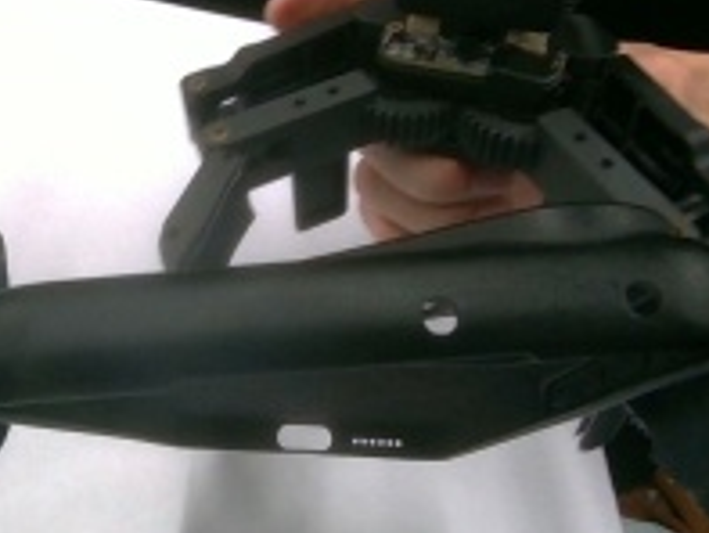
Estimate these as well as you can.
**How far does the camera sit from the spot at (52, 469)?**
That's 233 millimeters.

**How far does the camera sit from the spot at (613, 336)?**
That's 77 millimeters.

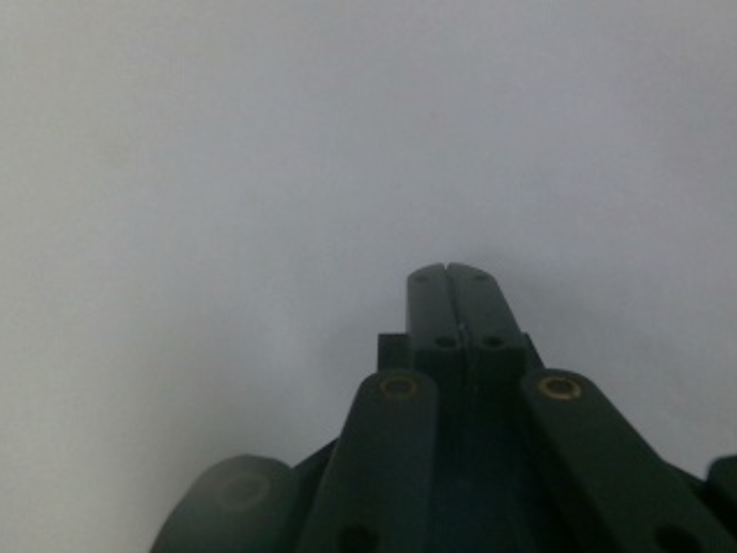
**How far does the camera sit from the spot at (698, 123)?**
That's 103 millimeters.

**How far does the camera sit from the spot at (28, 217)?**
That's 162 millimeters.

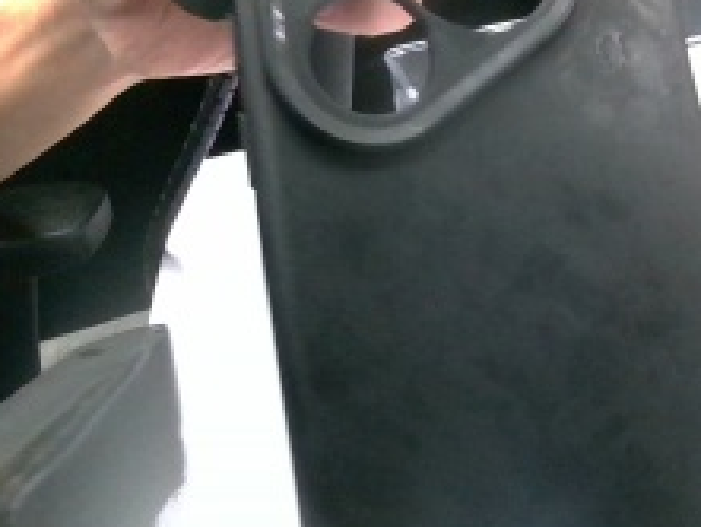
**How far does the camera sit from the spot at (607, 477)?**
That's 89 millimeters.

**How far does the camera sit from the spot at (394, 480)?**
That's 87 millimeters.

